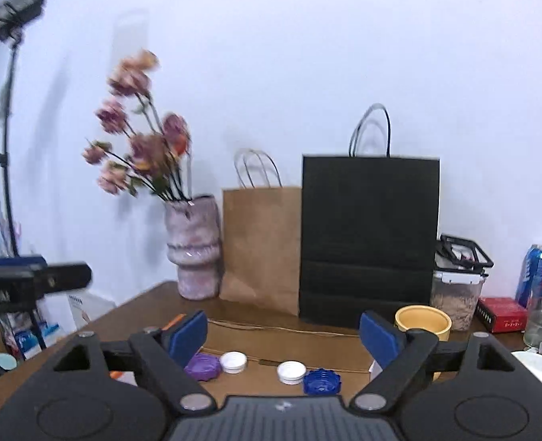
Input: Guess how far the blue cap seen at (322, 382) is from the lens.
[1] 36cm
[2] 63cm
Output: [1] 36cm
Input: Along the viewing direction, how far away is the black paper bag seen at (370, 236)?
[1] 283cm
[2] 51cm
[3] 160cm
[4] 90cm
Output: [2] 51cm
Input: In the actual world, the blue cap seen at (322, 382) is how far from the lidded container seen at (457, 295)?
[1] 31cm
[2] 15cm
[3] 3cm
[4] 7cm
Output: [1] 31cm
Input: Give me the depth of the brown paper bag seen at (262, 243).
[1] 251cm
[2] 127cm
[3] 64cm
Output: [3] 64cm
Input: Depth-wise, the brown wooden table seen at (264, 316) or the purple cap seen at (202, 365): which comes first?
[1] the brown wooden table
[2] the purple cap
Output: [2] the purple cap
